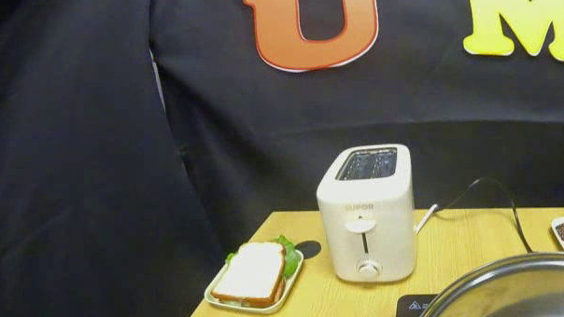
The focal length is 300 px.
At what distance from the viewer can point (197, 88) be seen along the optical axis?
70.2 centimetres

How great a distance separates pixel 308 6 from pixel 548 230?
27.56 inches

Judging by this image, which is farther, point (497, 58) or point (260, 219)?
point (260, 219)

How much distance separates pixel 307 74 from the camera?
24.24 inches

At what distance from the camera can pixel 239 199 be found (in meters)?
0.755

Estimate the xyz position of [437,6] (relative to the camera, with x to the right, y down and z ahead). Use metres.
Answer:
(0.271, -0.385, 0.491)

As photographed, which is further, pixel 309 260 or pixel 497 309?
pixel 309 260

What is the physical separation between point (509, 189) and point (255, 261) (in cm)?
55.1

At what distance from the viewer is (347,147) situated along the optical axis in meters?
0.623

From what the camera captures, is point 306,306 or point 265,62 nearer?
point 306,306

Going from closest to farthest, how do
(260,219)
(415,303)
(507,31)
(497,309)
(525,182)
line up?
(497,309) → (415,303) → (507,31) → (525,182) → (260,219)

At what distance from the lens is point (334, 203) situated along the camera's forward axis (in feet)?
1.120

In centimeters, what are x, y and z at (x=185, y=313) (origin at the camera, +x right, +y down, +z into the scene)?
(-27.9, 41.1, 64.4)

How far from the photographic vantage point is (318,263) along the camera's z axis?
44.4 cm

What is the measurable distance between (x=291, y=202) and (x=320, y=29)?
453 millimetres

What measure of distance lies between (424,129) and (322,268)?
37.4 centimetres

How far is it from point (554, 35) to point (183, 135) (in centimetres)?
89.0

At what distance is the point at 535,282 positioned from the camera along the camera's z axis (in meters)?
0.164

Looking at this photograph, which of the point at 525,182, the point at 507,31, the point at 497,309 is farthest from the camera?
the point at 525,182

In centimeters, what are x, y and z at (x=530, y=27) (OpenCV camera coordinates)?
(46.2, -36.9, 41.7)

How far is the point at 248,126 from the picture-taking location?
688 millimetres

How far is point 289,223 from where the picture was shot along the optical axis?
1.963 ft

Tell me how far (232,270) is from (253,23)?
57.4 cm
